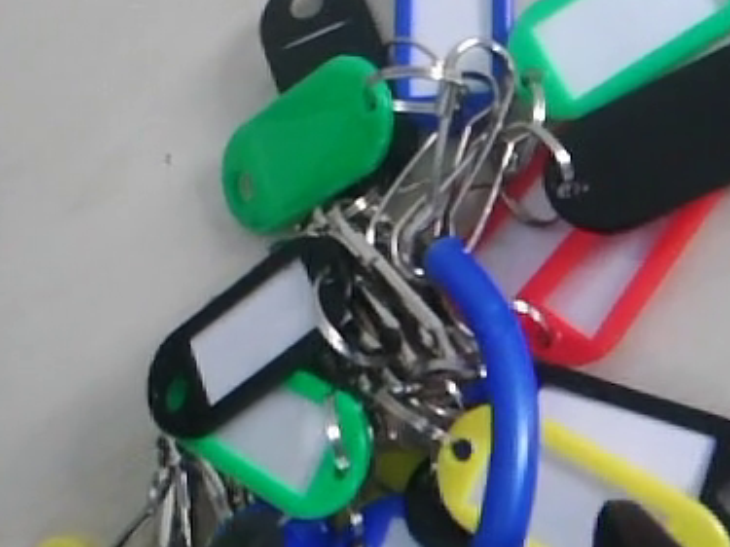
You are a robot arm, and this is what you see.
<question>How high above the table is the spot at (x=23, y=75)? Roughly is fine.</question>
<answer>Approx. 0 in</answer>
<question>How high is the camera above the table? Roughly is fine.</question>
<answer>Approx. 6 in</answer>
